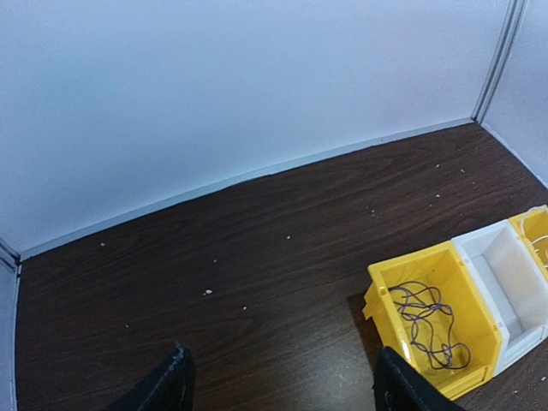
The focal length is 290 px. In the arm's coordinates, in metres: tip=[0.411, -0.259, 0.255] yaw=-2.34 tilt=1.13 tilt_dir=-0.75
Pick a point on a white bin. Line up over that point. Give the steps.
White bin: at (512, 286)
Spot straight below the gripper: (290, 402)
Error right in the image ~ 0.327 m
Error up in the image ~ 0.112 m
Image right, in the arm's axes = (cos(yaw), sin(yaw)) = (cos(-2.34), sin(-2.34)) = (-0.696, -0.718)
Image up, in the arm's axes = (-sin(yaw), cos(yaw)) = (0.718, -0.696)
Move = error right * image right + error up * image up = 0.327 * (-0.696, -0.718) + 0.112 * (0.718, -0.696) = (-0.147, -0.313) m
New position = tip + move = (0.411, -0.259) + (-0.147, -0.313) = (0.264, -0.572) m
Distance to move = sqrt((-0.147)**2 + (-0.313)**2) = 0.346 m
Lined up before the move (within 0.02 m)? 0.346 >= 0.02, so no
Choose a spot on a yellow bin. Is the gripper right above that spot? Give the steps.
Yellow bin: at (437, 265)
Spot straight below the gripper: (290, 402)
Error right in the image ~ 0.191 m
Error up in the image ~ 0.148 m
Image right, in the arm's axes = (cos(yaw), sin(yaw)) = (cos(-2.34), sin(-2.34)) = (-0.696, -0.718)
Image up, in the arm's axes = (-sin(yaw), cos(yaw)) = (0.718, -0.696)
Move = error right * image right + error up * image up = 0.191 * (-0.696, -0.718) + 0.148 * (0.718, -0.696) = (-0.027, -0.240) m
New position = tip + move = (0.411, -0.259) + (-0.027, -0.240) = (0.384, -0.499) m
Distance to move = sqrt((-0.027)**2 + (-0.240)**2) = 0.242 m
Lined up (within 0.02 m)? 0.242 >= 0.02, so no
